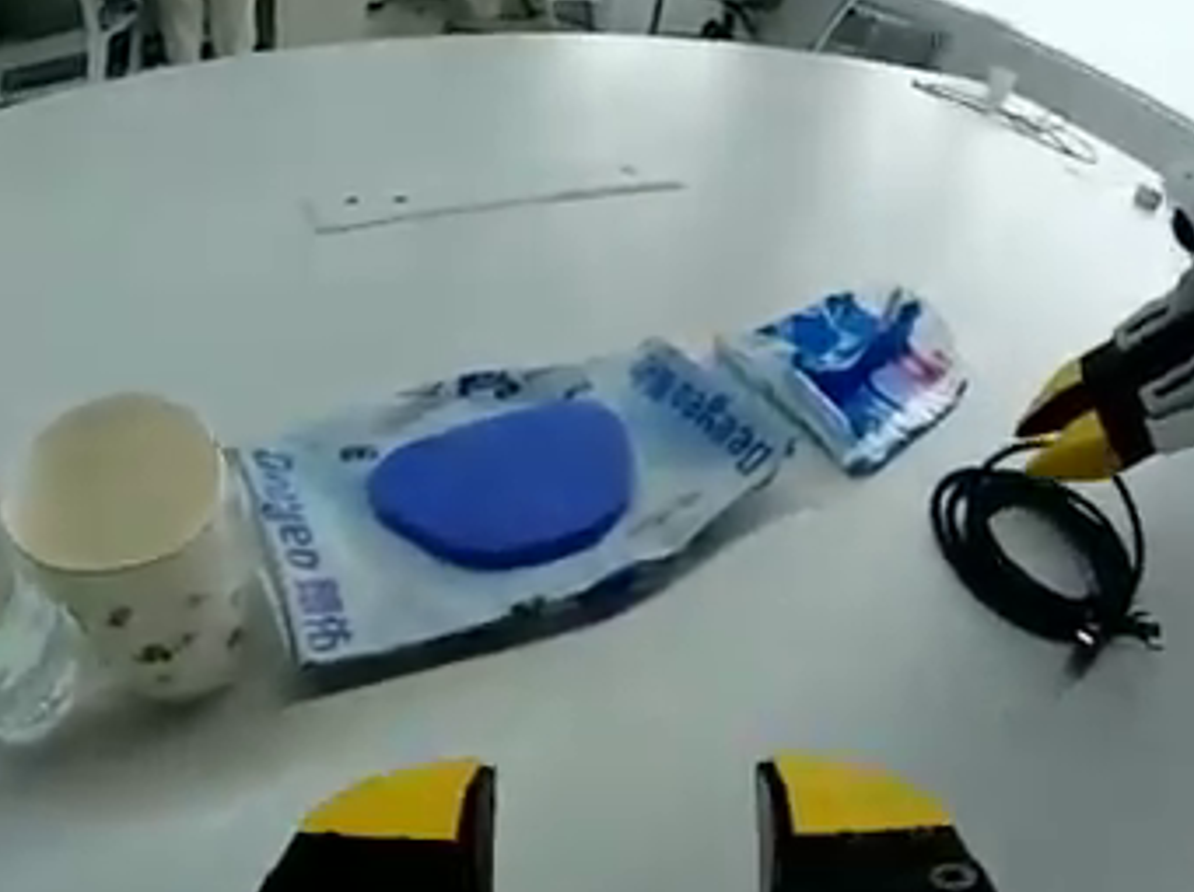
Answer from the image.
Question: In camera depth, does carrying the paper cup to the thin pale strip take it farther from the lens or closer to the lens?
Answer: farther

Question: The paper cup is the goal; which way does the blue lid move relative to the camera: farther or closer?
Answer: closer

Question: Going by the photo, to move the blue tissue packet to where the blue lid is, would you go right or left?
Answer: left

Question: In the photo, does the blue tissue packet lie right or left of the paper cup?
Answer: right

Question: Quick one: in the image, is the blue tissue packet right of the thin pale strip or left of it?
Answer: right

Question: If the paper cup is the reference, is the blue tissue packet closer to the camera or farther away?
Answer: farther

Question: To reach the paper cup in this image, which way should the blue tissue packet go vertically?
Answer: down

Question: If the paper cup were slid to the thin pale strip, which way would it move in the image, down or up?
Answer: up

